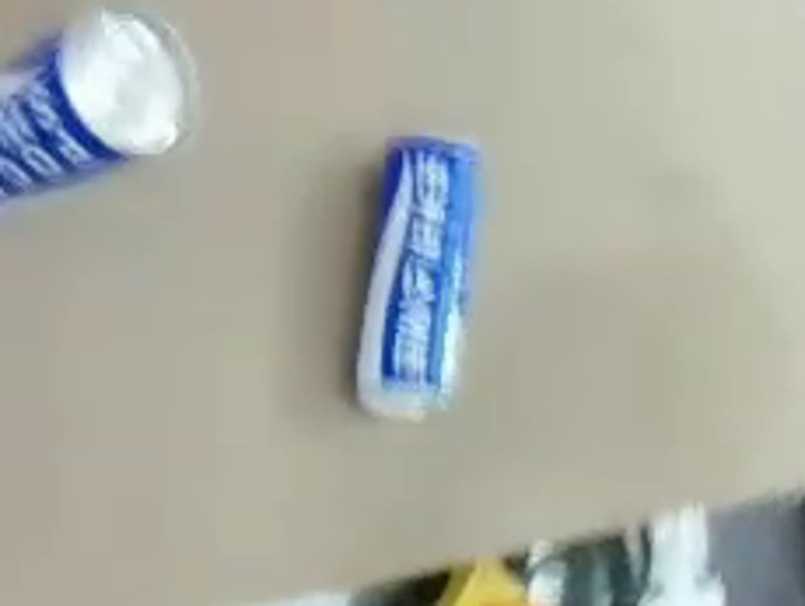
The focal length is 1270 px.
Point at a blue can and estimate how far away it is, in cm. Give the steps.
Pixel: (432, 183)
Edge pixels: (402, 419), (439, 138)
Apparent size = √((439 − 402)² + (419 − 138)²) = 283 px
Actual size ≈ 14.3 cm
Distance = focal length × actual size / apparent size = 1270 × 14.3 / 283 = 64.2 cm
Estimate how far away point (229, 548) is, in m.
0.593
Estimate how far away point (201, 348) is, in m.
0.582
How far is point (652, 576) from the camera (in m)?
0.976
